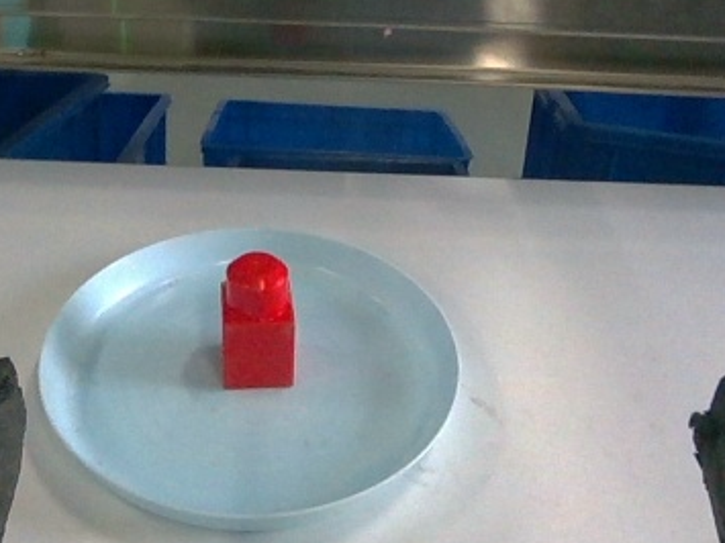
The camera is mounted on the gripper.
How far apart are pixel (721, 90) and pixel (323, 343) in real space, point to point? I need it in centimetres. No need to be exact.
29cm.

Which is nearer to the camera, would you say: pixel (387, 407) or pixel (666, 166)?
Pixel (387, 407).

Pixel (403, 443) is how far from the camera? I need it in centimetres. No need to be exact.
35cm.

Please tell me the depth of pixel (323, 343) as seen from the camera. I need it in centimetres. No need to be exact.
39cm.

Let me know the depth of pixel (64, 527). I need it in centimetres. No need to be exact.
30cm.

